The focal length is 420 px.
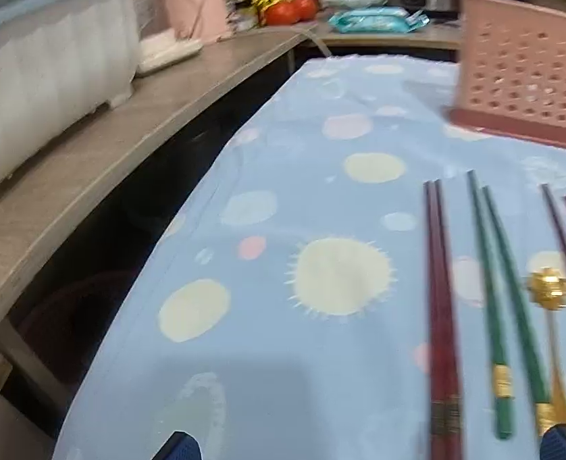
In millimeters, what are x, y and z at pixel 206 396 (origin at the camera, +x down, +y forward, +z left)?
(84, 201, 42)

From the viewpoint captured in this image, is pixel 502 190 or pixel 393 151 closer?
pixel 502 190

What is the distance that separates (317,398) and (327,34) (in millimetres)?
821

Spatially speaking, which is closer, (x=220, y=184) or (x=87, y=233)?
(x=220, y=184)

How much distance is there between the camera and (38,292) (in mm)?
569

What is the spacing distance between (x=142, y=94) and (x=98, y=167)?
0.22 meters

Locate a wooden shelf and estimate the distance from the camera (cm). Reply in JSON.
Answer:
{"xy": [95, 167], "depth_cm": 34.9}

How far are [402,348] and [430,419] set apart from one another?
4.4 cm

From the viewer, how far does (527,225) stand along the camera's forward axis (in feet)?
0.89

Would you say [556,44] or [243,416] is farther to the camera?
[556,44]

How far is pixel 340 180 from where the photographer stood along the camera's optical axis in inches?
13.47

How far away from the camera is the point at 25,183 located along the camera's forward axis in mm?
371

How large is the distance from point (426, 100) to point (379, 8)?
0.53 m

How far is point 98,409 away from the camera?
0.21 meters

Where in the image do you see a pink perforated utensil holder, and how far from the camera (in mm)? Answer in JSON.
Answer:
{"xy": [537, 72], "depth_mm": 338}

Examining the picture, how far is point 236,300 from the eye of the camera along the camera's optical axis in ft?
0.83

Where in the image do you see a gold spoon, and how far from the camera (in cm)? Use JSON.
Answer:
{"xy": [552, 302], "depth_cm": 20.7}

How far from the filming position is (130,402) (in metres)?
0.21

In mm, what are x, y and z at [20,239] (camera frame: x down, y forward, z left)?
(-4, 277, 205)

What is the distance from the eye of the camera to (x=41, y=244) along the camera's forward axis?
10.63 inches

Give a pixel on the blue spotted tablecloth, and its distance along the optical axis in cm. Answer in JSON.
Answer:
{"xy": [298, 194], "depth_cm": 33.4}
